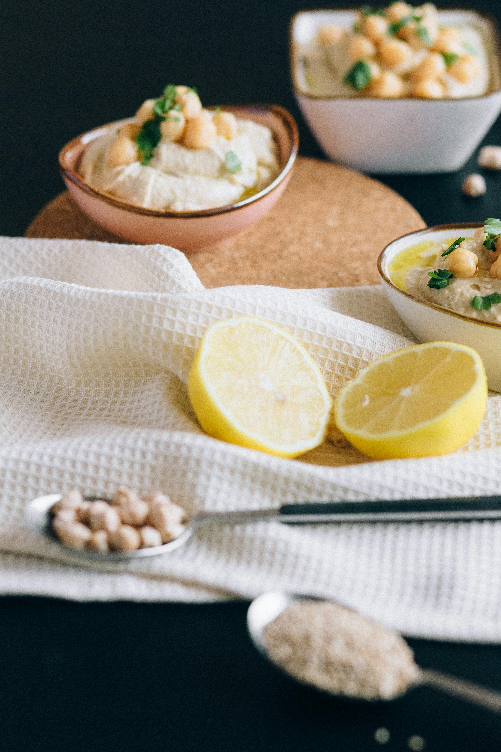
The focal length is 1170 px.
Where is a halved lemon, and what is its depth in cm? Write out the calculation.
Location: (414, 402)
Edges: (337, 426), (486, 378)
Size in pixels = √((486 − 337)² + (426 − 378)²) = 157 px
Actual size ≈ 5.9 cm
Depth = focal length × actual size ÷ size in pixels = 1170 × 5.9 ÷ 157 = 44.0 cm
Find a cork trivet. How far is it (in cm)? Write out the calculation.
Location: (287, 235)
Edges: (28, 235), (422, 226)
Size in pixels = √((422 − 28)² + (235 − 226)²) = 394 px
Actual size ≈ 20.4 cm
Depth = focal length × actual size ÷ size in pixels = 1170 × 20.4 ÷ 394 = 60.6 cm
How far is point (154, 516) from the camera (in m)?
0.414
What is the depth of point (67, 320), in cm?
48.6
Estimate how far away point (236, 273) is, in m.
0.568
